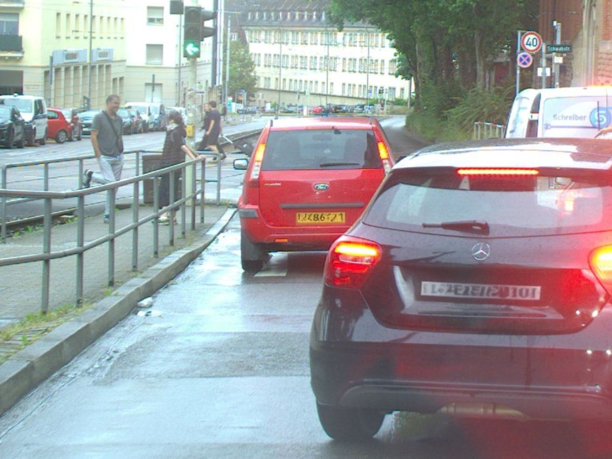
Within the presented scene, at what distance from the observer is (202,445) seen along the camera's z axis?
32.7 ft

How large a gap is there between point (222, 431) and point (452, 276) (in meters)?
1.64

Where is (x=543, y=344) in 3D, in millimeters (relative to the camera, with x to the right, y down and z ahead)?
(1008, 486, 9044)

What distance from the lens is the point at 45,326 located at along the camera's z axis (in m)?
14.1

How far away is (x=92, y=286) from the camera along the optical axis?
60.5 ft

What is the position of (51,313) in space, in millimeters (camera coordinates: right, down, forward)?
(-1904, 623, 16000)

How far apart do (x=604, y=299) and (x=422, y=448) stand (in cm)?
112

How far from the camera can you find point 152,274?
783 inches

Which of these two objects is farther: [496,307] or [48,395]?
[48,395]

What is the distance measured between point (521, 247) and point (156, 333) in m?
5.83

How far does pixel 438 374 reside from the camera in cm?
923

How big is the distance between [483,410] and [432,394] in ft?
0.83

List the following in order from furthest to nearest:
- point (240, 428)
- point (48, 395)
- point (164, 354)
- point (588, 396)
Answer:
point (164, 354)
point (48, 395)
point (240, 428)
point (588, 396)

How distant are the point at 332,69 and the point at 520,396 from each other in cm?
166

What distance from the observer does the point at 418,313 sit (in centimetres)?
921

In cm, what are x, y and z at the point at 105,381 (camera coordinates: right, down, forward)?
(-116, 87, 1234)

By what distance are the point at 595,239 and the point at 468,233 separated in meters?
0.55

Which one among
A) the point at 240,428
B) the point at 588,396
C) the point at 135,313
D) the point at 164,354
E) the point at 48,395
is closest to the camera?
the point at 588,396

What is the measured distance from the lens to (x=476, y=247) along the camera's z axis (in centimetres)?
912

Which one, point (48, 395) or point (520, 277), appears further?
point (48, 395)

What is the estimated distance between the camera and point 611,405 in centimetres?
892

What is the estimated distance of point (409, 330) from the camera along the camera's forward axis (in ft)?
29.7
